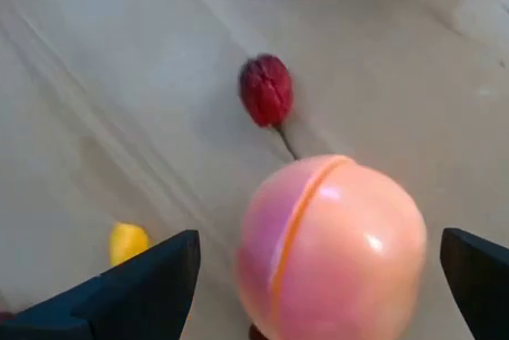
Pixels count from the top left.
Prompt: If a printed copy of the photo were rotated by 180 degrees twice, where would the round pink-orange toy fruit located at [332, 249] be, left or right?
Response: Right

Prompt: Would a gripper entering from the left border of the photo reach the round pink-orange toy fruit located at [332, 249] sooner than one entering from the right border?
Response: No

